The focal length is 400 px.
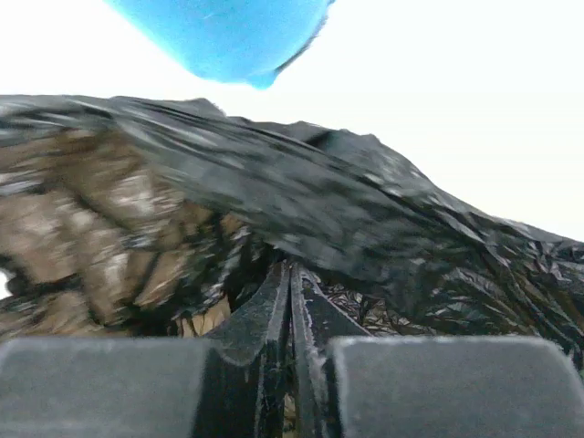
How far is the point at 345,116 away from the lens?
1.166 feet

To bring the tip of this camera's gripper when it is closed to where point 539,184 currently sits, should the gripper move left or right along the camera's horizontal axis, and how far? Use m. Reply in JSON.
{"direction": "right", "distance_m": 0.169}

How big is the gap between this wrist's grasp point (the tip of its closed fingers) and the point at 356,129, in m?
0.227

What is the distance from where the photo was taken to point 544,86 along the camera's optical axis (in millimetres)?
286

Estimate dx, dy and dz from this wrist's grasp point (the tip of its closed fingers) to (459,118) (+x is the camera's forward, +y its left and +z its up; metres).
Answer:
(0.158, -0.131, 0.098)

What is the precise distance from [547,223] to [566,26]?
0.156 m

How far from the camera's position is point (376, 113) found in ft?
1.122

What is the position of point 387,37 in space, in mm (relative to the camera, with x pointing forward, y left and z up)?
(363, -88, 167)

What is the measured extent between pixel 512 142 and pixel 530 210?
5.3 cm

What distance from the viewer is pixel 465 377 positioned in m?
0.031

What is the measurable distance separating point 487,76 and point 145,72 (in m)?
0.414

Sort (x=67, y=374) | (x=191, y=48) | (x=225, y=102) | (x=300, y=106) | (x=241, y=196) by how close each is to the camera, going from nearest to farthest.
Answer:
(x=67, y=374), (x=241, y=196), (x=191, y=48), (x=300, y=106), (x=225, y=102)

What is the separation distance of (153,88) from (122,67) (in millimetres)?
92

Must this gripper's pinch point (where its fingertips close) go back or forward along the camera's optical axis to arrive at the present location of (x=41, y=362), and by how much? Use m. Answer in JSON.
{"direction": "back", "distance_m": 0.117}

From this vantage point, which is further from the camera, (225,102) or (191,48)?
(225,102)

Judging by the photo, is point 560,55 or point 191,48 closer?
point 560,55

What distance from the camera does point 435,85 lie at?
12.80 inches

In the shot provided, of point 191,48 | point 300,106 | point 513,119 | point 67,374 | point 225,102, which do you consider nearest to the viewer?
point 67,374

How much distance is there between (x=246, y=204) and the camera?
13.5 cm

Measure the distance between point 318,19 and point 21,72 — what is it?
57.7cm

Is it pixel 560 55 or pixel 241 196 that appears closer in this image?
pixel 241 196

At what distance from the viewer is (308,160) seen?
0.142 meters

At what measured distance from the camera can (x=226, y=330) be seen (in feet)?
0.272

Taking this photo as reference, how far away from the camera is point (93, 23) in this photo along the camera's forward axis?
63.3cm

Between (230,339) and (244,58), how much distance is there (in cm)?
33.5

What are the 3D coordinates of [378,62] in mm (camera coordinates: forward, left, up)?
(358, -78, 142)

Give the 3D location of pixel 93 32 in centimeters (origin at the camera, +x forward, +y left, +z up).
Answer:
(62.4, 31.5, 29.6)
